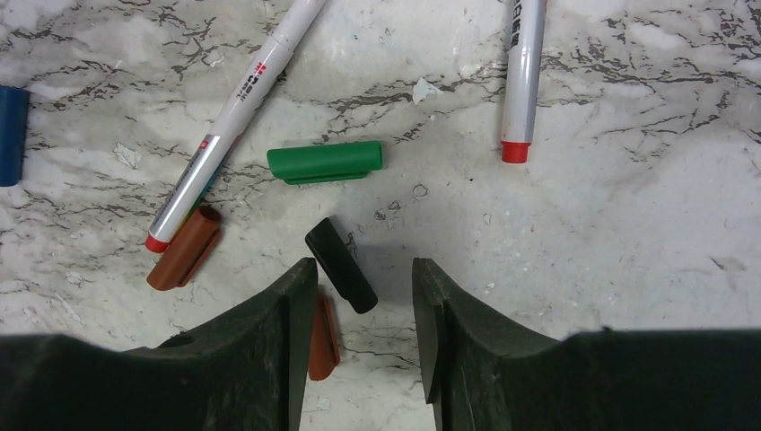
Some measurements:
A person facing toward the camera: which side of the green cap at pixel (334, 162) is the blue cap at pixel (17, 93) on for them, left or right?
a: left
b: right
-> b
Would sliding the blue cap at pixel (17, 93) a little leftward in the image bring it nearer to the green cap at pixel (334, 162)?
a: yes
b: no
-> b
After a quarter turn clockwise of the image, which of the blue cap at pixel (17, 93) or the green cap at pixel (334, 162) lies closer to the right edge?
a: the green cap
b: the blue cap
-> b
